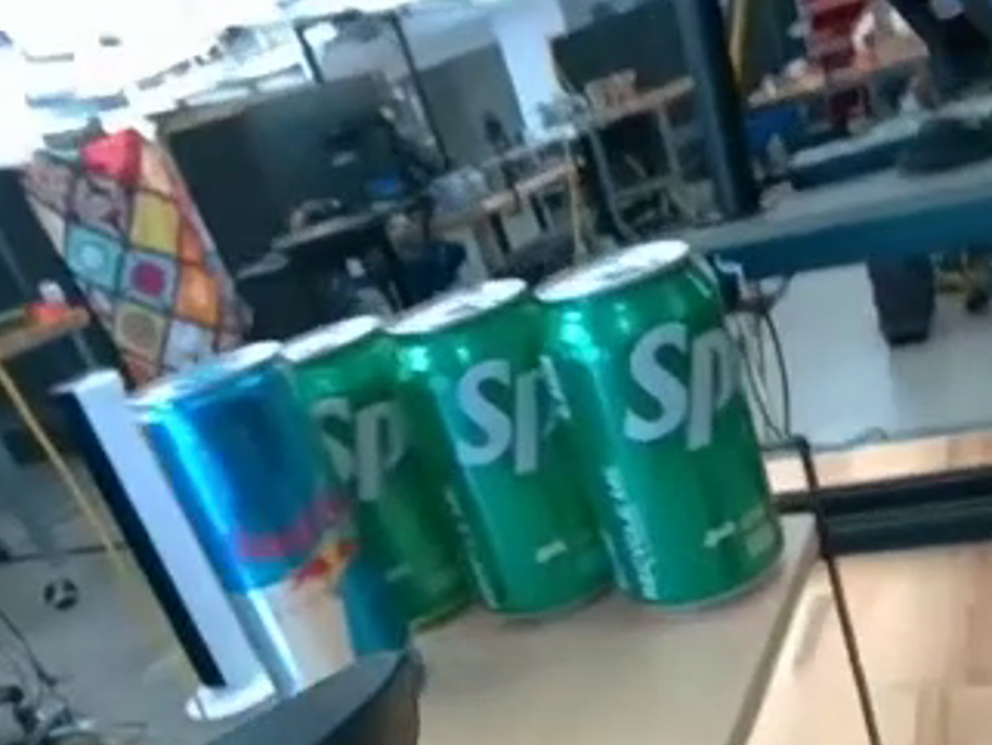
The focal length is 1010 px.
A tight bounding box around the green soda can near column 641, row 353 must grow to also include the blue can near column 230, row 425. Which side edge has to be pushed outward, the left or right one?
left

If you were aiming the camera, would you swing it right or left to put the blue can near column 230, row 425 dead centre?
left

